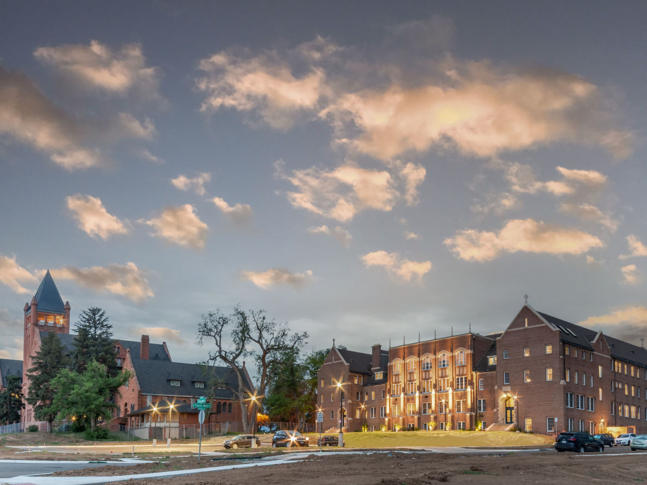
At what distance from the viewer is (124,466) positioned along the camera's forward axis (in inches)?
1295

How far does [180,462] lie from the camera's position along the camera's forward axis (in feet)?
118

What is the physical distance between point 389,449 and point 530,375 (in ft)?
114

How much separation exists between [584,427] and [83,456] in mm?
59978

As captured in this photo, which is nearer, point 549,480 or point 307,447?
point 549,480

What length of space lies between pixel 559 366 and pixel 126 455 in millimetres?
51157

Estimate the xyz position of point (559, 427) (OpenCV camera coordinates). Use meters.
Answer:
(27.18, 21.38, 73.83)

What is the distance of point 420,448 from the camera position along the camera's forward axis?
5598 cm

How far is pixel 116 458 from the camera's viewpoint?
1631 inches

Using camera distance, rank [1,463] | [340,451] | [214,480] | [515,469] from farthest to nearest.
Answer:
[340,451]
[1,463]
[515,469]
[214,480]

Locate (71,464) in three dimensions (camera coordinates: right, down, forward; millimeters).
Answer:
(-14283, 12598, 37027)

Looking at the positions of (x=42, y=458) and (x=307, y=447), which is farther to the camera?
(x=307, y=447)

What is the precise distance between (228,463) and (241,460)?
7.77 feet

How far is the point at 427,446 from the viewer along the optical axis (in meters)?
64.1

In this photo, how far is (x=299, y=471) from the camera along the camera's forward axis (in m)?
28.2

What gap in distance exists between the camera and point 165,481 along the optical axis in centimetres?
2391

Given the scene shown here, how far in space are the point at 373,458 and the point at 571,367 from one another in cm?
4998

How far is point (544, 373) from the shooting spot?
7741 cm

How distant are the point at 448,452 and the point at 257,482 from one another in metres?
28.9

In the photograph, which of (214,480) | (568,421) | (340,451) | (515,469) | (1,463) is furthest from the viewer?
(568,421)

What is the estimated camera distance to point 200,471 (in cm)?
2948

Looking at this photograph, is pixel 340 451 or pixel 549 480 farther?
pixel 340 451

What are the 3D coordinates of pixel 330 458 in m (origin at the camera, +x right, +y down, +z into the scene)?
(0.42, 12.61, 37.78)
